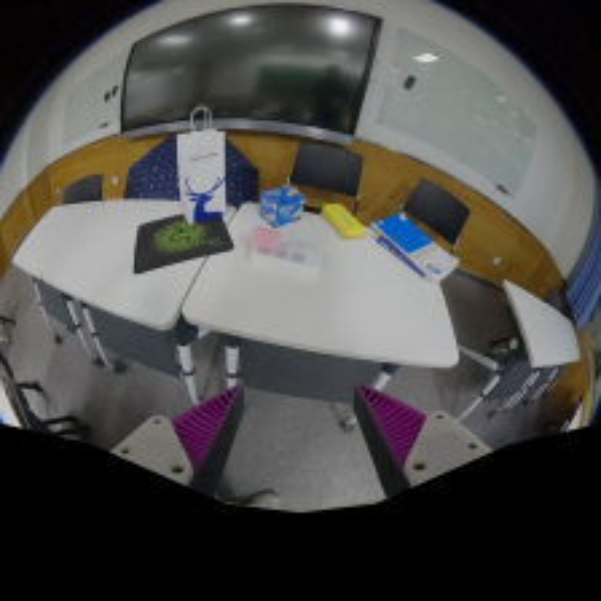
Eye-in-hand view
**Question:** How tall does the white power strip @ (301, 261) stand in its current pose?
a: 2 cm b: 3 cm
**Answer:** b

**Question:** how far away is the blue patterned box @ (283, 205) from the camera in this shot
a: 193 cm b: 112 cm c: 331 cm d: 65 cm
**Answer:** d

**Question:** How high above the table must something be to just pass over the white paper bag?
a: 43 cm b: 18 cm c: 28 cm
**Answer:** c

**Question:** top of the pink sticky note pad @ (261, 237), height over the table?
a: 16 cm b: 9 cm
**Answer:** b

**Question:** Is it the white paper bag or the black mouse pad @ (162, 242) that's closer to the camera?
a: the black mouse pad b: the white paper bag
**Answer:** b

